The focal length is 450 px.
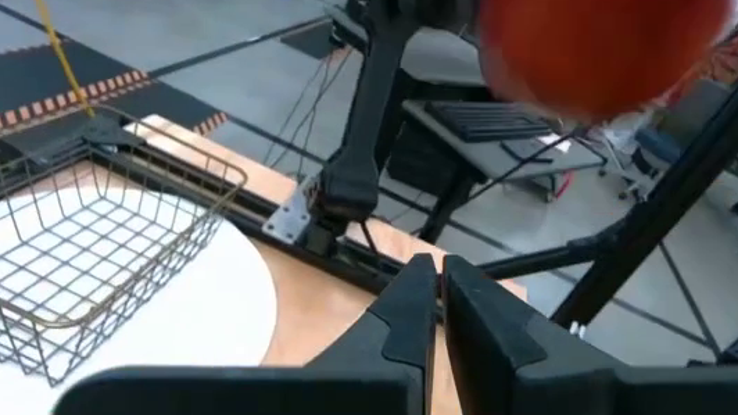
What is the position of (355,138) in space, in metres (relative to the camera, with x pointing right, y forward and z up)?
(-0.016, 0.594, 0.092)

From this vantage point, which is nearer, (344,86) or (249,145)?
(249,145)

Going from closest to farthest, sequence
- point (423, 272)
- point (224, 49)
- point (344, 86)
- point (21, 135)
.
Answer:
point (423, 272) < point (21, 135) < point (224, 49) < point (344, 86)

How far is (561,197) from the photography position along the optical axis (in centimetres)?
338.7

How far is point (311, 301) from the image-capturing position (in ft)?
1.986

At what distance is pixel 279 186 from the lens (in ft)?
2.574

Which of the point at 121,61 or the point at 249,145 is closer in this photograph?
the point at 249,145

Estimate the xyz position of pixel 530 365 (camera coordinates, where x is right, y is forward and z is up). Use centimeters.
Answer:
(2.1, 5.7, -2.0)

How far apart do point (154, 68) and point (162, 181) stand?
8.032 feet

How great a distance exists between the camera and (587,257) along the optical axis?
21.72 inches

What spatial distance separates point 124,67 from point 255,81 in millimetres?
792

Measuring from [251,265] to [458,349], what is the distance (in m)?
0.557

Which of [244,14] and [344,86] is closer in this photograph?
[344,86]

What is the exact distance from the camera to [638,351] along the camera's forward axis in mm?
2192

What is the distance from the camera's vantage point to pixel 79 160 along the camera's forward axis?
2.163ft

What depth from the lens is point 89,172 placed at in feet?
2.125

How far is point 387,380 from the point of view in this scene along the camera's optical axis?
3.5cm

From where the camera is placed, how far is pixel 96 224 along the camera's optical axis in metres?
0.581

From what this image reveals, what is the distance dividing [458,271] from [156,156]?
0.691 meters

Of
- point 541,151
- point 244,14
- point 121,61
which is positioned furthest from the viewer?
point 244,14

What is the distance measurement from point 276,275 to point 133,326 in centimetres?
18.4

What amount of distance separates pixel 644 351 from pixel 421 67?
6.405ft

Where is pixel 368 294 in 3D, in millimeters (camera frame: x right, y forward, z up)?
(0, 653, -126)
